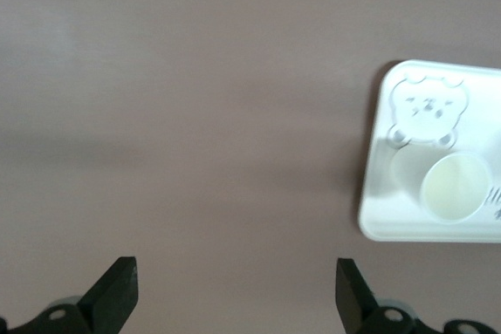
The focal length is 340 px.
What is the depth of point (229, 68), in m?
0.362
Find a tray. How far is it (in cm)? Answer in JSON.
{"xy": [412, 228], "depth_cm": 43.5}
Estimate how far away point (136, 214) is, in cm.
38.2
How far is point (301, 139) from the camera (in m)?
0.391
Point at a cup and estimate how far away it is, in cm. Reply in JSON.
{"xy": [453, 187], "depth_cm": 35.0}
